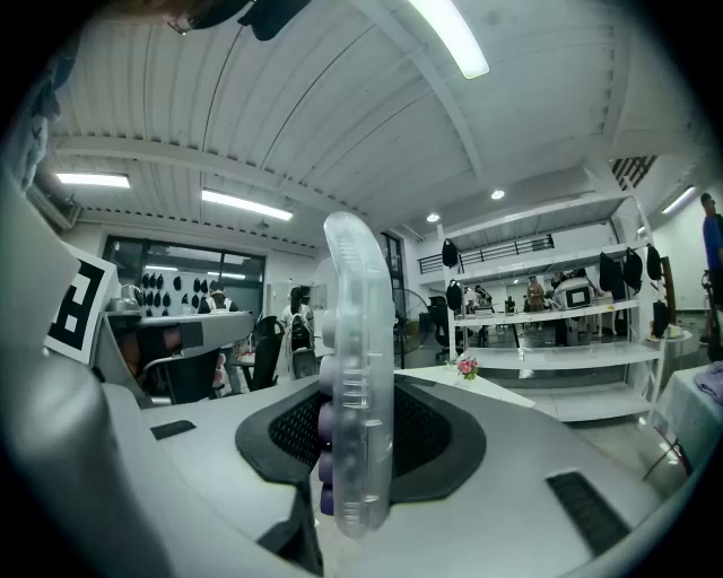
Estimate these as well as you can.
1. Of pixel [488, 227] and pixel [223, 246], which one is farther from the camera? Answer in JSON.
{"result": "pixel [223, 246]"}
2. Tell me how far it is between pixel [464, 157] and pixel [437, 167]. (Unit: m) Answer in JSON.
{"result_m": 0.36}
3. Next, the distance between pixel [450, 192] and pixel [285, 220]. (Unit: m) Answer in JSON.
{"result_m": 2.77}
